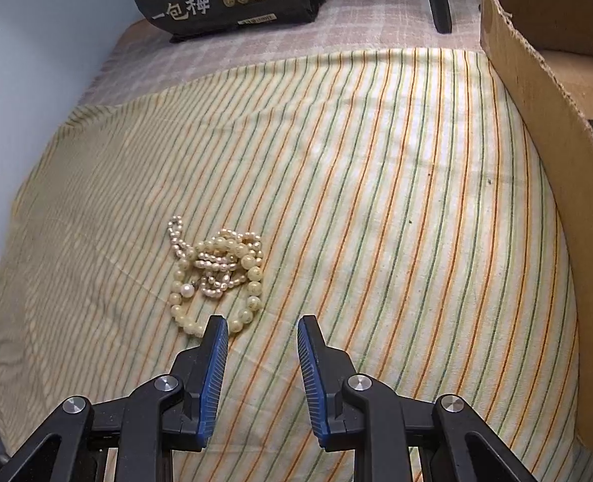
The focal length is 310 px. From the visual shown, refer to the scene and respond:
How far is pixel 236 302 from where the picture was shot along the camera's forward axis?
0.162m

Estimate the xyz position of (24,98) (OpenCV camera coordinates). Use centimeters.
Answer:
(-42.4, -23.4, 31.2)

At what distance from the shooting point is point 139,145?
0.850 feet

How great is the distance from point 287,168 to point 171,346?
0.418 feet

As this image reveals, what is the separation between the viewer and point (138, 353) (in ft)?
0.562

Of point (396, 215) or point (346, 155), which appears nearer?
point (396, 215)

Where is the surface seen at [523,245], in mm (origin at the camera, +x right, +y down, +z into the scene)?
(109, 2, 119)

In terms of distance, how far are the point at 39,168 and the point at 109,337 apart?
355 millimetres

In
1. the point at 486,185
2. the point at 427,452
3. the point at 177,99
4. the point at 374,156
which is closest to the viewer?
the point at 427,452

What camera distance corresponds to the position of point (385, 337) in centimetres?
13.0

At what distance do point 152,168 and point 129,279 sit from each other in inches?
3.79

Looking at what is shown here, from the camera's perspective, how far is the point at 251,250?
0.168 metres

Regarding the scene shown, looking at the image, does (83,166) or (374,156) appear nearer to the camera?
(374,156)

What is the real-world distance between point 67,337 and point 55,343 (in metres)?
0.024

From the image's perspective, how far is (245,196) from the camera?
18.7 centimetres

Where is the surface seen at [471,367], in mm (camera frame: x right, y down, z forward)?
(77, 53, 110)

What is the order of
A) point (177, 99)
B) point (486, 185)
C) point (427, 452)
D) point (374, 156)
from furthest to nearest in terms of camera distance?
point (177, 99)
point (374, 156)
point (486, 185)
point (427, 452)

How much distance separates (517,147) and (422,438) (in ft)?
0.507

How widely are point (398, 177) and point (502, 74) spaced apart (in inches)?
4.25

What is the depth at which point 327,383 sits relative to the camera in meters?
0.079

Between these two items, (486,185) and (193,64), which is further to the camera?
(193,64)

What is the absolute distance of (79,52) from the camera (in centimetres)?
37.5

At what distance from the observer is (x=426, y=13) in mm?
209
